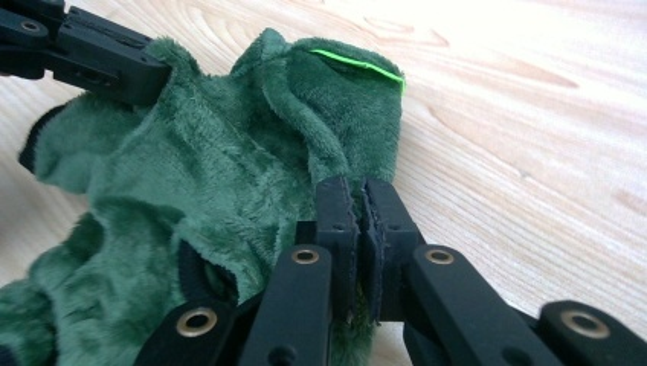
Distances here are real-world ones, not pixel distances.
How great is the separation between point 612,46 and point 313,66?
171mm

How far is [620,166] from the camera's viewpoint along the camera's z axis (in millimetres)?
146

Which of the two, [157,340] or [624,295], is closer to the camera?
[157,340]

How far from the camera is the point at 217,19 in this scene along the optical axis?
0.256 metres

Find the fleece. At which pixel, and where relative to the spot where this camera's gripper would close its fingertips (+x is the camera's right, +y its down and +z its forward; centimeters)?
(214, 166), offset (-5.3, -1.3, 2.4)

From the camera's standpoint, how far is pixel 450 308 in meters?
0.055

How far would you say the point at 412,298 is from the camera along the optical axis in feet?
0.225

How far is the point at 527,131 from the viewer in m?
0.162

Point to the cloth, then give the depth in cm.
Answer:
[182, 127], 14.2 cm

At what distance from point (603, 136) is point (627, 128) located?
0.038 ft

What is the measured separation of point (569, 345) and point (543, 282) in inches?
3.67

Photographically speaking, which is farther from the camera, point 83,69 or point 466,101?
point 466,101

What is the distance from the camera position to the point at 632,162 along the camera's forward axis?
0.146m

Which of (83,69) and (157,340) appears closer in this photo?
(157,340)

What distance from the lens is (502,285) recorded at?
0.131m

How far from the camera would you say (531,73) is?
0.179 m

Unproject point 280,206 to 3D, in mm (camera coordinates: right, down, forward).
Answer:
(-16, 9, 120)

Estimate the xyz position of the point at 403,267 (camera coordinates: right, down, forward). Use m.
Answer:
(0.018, 0.019, 0.075)

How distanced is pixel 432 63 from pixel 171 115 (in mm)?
146
